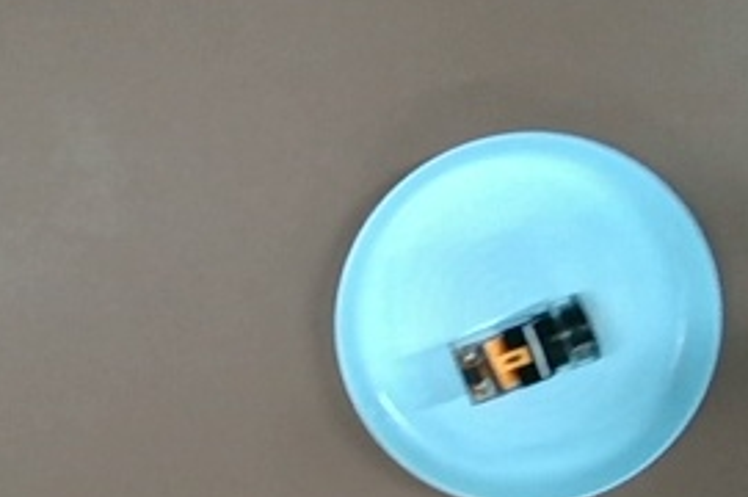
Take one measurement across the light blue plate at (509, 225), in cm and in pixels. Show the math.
Real span: about 18.8 cm
Opposite edges: (335, 320), (721, 320)
Span in the image = 721 - 335 = 386 px
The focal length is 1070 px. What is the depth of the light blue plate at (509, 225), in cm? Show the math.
Distance = focal length * real span / span in the image = 1070 * 18.8 / 386 = 52.1 cm
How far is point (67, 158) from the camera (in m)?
0.562
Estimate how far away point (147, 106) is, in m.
0.555
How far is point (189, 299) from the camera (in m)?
0.562
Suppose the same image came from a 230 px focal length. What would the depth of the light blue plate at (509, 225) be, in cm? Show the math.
Distance = focal length * real span / span in the image = 230 * 18.8 / 386 = 11.2 cm
